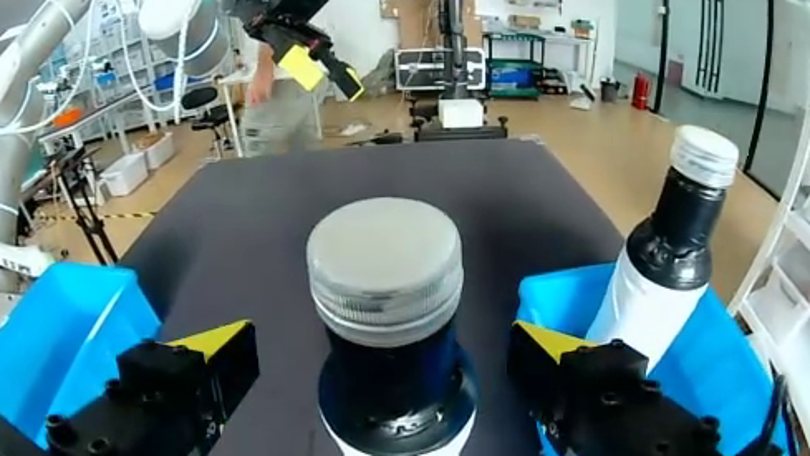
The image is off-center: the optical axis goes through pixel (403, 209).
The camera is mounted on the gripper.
Operator: pos of the bottle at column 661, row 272 relative to cam, x right, y down, z forward, in centimeters
Robot: (14.1, 3.6, 14.7)
